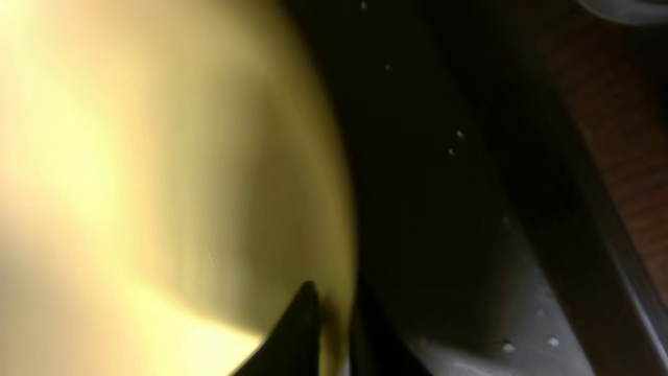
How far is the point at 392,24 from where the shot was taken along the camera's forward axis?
0.282 ft

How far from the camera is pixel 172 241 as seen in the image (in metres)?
0.113

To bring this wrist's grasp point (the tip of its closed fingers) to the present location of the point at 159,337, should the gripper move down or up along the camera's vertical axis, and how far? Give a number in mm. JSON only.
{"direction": "down", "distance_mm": 19}

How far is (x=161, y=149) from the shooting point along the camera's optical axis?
0.109 m

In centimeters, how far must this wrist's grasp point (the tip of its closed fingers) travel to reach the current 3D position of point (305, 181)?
3.7

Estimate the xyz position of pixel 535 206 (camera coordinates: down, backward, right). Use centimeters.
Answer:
(0.5, -8.2, 5.0)

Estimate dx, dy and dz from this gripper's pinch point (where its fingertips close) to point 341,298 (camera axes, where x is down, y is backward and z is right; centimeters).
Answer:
(-0.3, -0.3, 0.3)

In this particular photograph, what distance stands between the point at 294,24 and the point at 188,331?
0.105 meters

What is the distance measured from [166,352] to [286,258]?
0.062m

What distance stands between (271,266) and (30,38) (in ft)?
0.383

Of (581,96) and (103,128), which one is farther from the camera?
(103,128)

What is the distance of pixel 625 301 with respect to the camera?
3.09 inches

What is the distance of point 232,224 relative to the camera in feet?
0.346

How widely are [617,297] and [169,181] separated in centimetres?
12.7

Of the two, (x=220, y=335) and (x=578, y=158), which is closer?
(x=578, y=158)

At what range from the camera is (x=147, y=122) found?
0.359 ft

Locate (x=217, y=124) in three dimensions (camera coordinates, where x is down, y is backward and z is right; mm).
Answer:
(-19, -103, -34)

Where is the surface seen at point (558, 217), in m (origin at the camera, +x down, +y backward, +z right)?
(0.007, -0.081, 0.055)

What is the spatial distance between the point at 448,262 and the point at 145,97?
0.104 m

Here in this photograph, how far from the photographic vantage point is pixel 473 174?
0.280 ft

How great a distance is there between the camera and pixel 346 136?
0.093 meters

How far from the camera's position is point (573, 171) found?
7.9 centimetres

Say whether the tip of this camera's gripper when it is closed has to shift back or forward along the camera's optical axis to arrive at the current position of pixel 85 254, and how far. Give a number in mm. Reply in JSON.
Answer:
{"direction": "forward", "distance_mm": 31}

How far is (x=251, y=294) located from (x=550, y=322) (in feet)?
0.273
